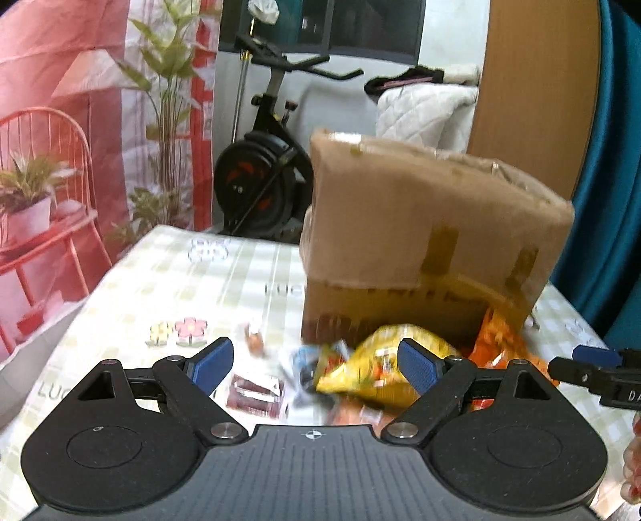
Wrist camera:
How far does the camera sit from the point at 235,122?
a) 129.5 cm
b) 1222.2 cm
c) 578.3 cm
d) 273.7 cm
a)
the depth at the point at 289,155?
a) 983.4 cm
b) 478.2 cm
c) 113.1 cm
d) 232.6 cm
c)
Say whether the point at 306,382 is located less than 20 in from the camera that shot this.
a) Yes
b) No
a)
